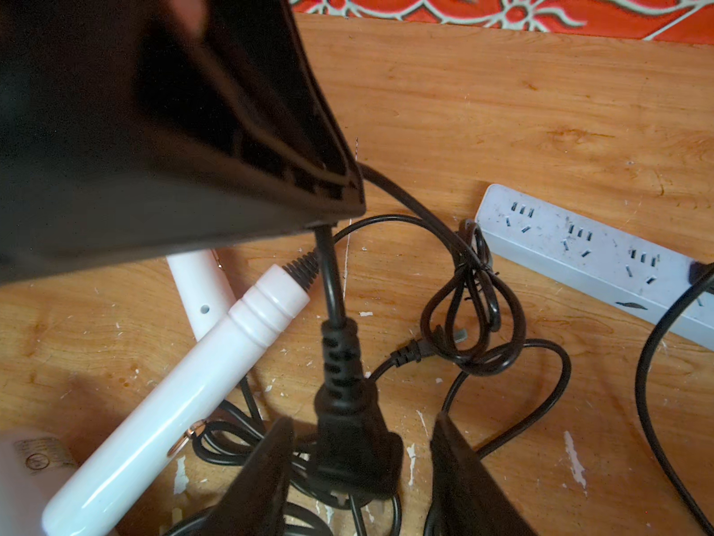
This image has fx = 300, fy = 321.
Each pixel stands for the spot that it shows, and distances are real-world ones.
Quick check: how far is the point at (622, 286) from the point at (657, 438)?
Answer:
The distance is about 8.7 centimeters.
Quick check: how far is the point at (448, 73) from the point at (200, 282)?
Answer:
The distance is about 32.8 centimeters.
Quick check: how far is the point at (522, 424) from the point at (273, 274)?
Answer:
The distance is about 18.8 centimeters.
Which is closer: the point at (407, 507), the point at (200, 282)?
Answer:
The point at (407, 507) sits closer.
How far away from the viewer does the point at (522, 424) sit?
Answer:
It's about 19.8 centimeters away.
Has the point at (273, 274) got more than 30 centimeters of space between it and the camera? (Y/N)
Answer:
N
camera to the point at (448, 73) distance pls
Answer:
Close to 33.7 centimeters.
